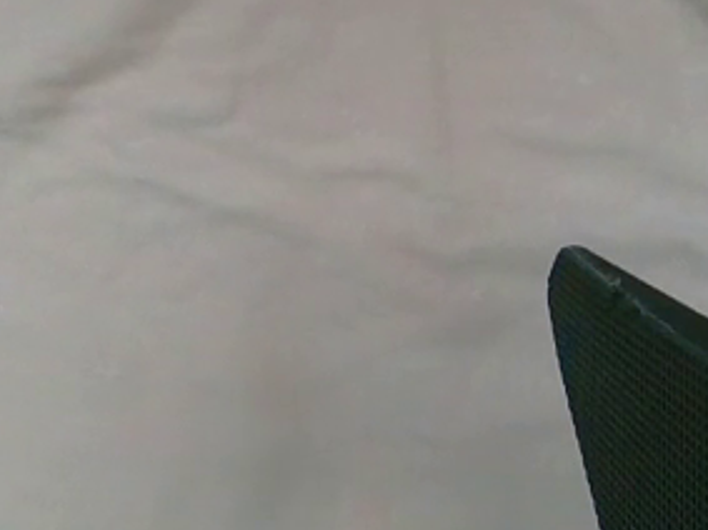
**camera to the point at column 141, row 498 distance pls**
275 mm.

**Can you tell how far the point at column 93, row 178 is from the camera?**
269 mm.

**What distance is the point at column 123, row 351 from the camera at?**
272 mm.

